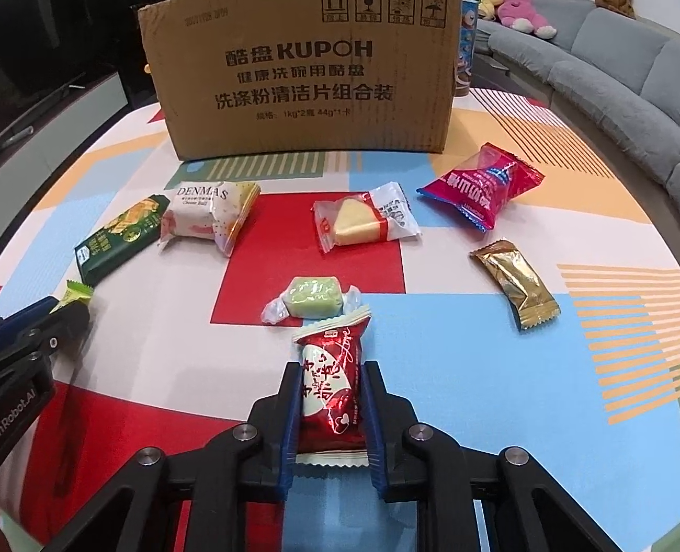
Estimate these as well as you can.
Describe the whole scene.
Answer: A black gripper holds a red packet above a table with a colourful patchwork cover, where several other wrapped snacks are scattered. A brown box with printed Chinese text stands behind them. A grey sofa with plush toys is visible in the background.
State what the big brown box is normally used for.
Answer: Packing and shipping goods
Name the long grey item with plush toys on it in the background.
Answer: A sofa
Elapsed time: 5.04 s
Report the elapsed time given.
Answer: 5.04 s
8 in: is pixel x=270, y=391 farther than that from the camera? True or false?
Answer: false
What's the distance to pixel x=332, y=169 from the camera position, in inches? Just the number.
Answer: 9.2
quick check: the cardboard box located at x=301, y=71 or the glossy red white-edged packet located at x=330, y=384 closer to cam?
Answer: glossy red white-edged packet
